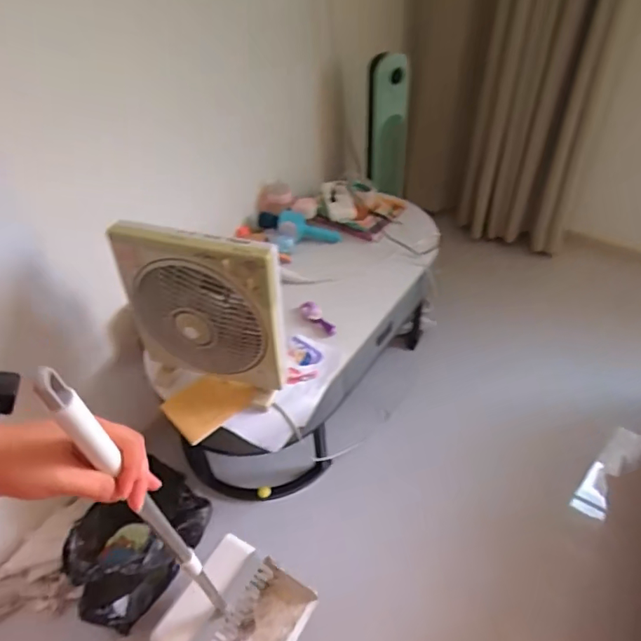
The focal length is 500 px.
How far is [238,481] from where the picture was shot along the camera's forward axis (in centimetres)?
133.9

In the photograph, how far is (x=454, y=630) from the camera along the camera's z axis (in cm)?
175.8

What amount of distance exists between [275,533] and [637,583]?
1.240 m

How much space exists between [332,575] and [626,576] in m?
1.013

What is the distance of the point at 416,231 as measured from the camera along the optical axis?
58.96 inches

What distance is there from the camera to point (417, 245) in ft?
4.782

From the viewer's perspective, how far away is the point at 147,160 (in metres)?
1.206

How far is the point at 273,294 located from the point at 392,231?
71.5cm

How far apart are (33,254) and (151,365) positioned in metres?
0.334

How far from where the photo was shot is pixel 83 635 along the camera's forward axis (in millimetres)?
1147

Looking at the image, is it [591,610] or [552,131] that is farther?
[552,131]

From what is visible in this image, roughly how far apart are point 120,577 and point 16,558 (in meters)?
0.328

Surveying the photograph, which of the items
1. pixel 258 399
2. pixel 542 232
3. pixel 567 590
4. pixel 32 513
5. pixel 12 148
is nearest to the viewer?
pixel 12 148

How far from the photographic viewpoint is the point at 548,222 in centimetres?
210.2

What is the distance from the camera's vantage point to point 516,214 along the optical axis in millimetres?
2126

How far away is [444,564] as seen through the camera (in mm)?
1821

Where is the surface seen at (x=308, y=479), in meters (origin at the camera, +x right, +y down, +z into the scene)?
(-0.032, 0.433, 1.363)

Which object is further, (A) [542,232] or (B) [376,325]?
(A) [542,232]

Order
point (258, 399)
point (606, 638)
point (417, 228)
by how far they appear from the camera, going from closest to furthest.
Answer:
point (258, 399) < point (417, 228) < point (606, 638)

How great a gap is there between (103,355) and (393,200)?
968 mm

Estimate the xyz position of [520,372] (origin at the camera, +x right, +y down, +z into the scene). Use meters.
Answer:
(0.942, 0.243, 2.352)

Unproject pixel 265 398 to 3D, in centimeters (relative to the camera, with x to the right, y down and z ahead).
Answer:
(-11.8, 16.7, 106.8)
